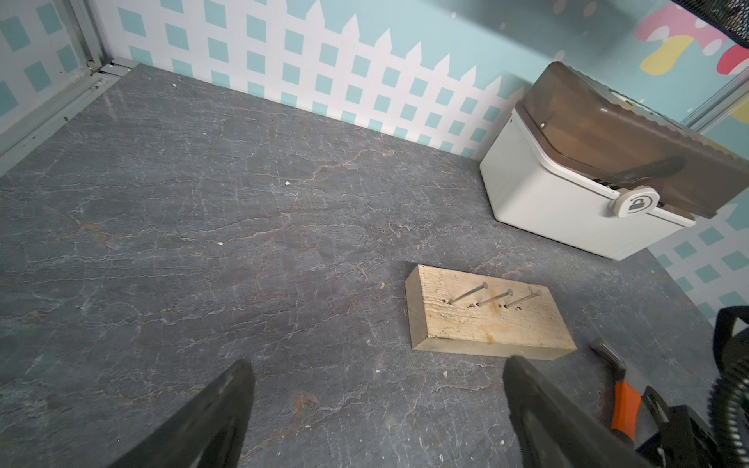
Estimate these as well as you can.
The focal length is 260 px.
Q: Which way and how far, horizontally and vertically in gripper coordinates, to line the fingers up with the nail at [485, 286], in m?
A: right 0.119, down 0.098
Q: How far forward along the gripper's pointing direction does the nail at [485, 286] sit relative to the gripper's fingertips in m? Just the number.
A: 0.169
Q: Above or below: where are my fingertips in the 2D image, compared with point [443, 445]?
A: above
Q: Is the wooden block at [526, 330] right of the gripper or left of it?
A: right
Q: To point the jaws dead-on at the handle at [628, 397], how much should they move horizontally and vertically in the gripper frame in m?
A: right 0.311, down 0.235
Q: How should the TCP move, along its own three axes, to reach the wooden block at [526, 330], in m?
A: right 0.173, down 0.149, forward 0.158
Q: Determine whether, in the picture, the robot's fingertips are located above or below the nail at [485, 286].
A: below
